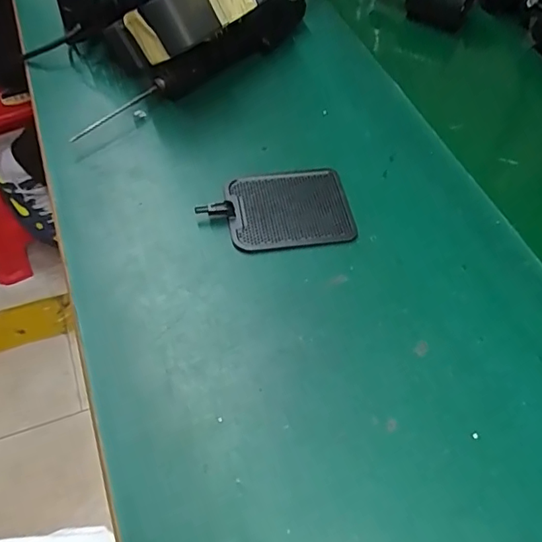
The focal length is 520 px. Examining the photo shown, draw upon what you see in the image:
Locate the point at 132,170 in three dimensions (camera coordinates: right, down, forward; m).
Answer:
(-0.117, -0.085, 0.439)

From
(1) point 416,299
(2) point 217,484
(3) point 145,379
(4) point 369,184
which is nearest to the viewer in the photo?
(2) point 217,484

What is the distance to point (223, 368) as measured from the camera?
0.34 m

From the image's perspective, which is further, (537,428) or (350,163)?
(350,163)

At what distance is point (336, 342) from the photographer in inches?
14.04

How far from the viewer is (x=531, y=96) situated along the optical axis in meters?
0.65

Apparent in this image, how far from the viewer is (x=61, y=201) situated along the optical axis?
1.387 ft

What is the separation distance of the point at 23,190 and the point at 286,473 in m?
0.94

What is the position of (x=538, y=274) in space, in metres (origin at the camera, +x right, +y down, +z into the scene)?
(0.208, 0.003, 0.404)

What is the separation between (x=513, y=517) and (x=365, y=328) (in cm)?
14.1

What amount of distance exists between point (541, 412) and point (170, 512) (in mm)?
239

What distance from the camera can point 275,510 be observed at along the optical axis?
0.968ft

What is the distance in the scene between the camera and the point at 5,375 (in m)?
1.13

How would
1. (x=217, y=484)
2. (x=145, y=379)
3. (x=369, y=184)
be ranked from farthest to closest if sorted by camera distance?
(x=369, y=184) > (x=145, y=379) > (x=217, y=484)

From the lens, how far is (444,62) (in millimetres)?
677

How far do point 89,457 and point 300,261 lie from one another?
0.85 m

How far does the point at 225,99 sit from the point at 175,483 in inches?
14.28

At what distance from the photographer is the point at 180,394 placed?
0.33 m

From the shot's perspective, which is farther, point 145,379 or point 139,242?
point 139,242

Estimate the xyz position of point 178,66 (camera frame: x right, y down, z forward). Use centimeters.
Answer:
(-8.5, -18.7, 47.5)

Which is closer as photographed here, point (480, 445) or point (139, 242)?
point (480, 445)

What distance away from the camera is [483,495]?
1.000 ft

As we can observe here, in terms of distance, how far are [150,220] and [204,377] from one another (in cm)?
14.2
